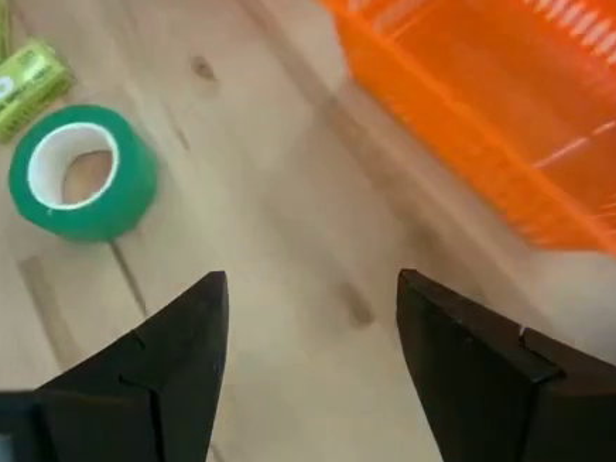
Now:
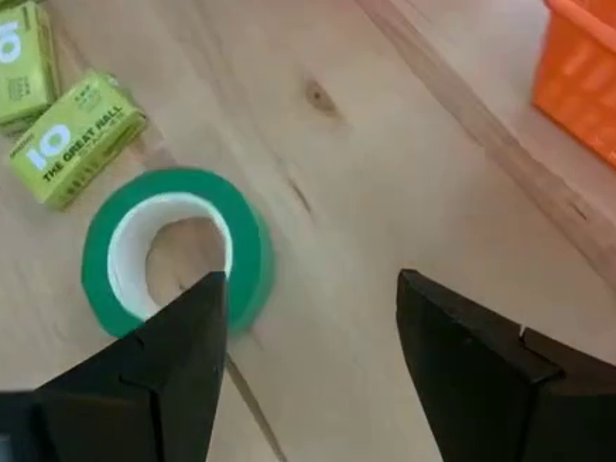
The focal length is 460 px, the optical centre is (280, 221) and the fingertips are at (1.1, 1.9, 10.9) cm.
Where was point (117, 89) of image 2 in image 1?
[52, 54]
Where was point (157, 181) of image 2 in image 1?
[69, 114]
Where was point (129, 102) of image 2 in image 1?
[60, 63]
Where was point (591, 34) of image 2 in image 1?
[362, 30]
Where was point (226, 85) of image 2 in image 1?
[137, 55]
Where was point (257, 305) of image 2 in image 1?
[141, 210]
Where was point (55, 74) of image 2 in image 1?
[7, 41]
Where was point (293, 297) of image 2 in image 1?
[169, 206]
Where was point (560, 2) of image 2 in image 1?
[333, 2]
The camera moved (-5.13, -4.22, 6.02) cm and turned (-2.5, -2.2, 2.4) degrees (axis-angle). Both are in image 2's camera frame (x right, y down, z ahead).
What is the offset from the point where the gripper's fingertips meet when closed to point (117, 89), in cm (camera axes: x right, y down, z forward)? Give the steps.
Same point in image 1: (52, 54)
Lens distortion: small
Without the rotation = (52, 54) rotated by (2.5, 2.2, -2.4) degrees = (63, 44)
Parallax in x = 63 − 117 = -54 px
Pixels from centre = 63 − 280 = -217 px
Depth = (focal length × move right − pixels from centre × move ahead) / parallax = (460 × (-5.13) − (-217) × 6.02) / (-54) = (-2359.8 − (-1306.34)) / (-54) = -1053.46 / (-54) = 19.5 cm
Right of the camera = (x − centre x) × depth / focal length = (117 − 280) × 19.5 / 460 = -6.9 cm
Down from the camera = (y − centre y) × depth / focal length = (89 − 221) × 19.5 / 460 = -5.6 cm
Offset = (right, down, depth) − fingertips = (-6.9, -5.6, 19.5) − (1.1, 1.9, 10.9) = (-8.0, -7.5, 8.6) cm
Between the fingers? no
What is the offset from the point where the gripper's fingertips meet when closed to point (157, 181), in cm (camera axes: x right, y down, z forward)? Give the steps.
Same point in image 1: (69, 114)
Lens distortion: small
Without the rotation = (69, 114) rotated by (2.5, 2.2, -2.4) degrees = (83, 103)
Parallax in y = 103 − 181 = -78 px
Pixels from centre = 103 − 221 = -118 px
Depth = (focal length × move down − pixels from centre × move ahead) / parallax = (460 × (-4.22) − (-118) × 6.02) / (-78) = (-1941.2 − (-710.36)) / (-78) = -1230.84 / (-78) = 15.8 cm
Right of the camera = (x − centre x) × depth / focal length = (157 − 280) × 15.8 / 460 = -4.2 cm
Down from the camera = (y − centre y) × depth / focal length = (181 − 221) × 15.8 / 460 = -1.4 cm
Offset = (right, down, depth) − fingertips = (-4.2, -1.4, 15.8) − (1.1, 1.9, 10.9) = (-5.3, -3.3, 4.9) cm
Between the fingers? no
